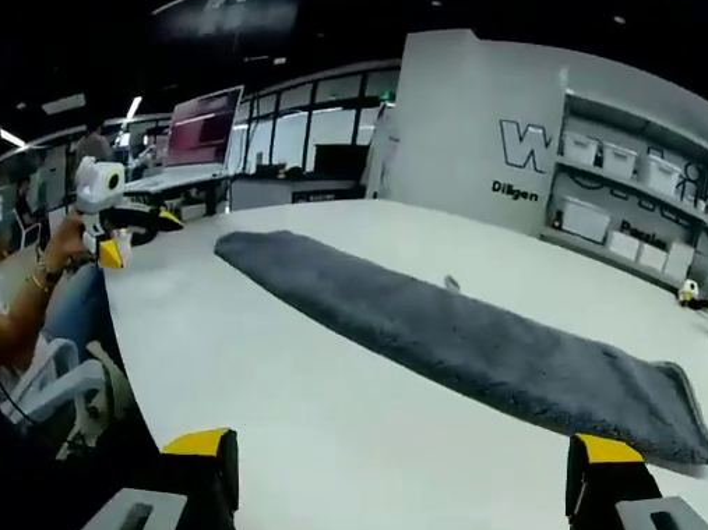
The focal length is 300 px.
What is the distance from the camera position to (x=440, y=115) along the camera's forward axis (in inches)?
103.20

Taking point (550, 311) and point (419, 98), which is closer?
point (550, 311)

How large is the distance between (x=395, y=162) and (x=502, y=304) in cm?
285.2

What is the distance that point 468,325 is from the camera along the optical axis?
29.0 cm

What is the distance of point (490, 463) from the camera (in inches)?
5.52

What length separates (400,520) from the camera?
10.8 centimetres

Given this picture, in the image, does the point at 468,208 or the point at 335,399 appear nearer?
the point at 335,399

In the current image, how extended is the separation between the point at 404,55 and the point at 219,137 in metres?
2.855

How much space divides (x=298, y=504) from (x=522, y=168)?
9.539 ft

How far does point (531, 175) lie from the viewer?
228.8 cm

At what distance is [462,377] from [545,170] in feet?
9.014

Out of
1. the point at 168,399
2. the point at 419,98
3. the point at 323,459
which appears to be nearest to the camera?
the point at 323,459

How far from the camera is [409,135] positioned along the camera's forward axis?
282.4 cm

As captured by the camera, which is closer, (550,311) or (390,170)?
(550,311)

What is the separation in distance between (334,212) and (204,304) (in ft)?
2.183

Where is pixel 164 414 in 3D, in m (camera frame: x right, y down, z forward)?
(-0.142, 0.099, 0.160)

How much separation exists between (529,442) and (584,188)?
2.752m

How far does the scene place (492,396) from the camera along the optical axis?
0.637ft

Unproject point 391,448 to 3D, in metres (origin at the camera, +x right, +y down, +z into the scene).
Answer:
(0.021, 0.114, 0.157)

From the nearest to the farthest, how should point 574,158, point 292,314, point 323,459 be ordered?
1. point 323,459
2. point 292,314
3. point 574,158

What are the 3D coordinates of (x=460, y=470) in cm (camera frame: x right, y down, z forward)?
(6.1, 12.4, 13.8)

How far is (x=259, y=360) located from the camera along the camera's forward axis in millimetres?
233

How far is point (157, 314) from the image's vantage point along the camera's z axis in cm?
28.6
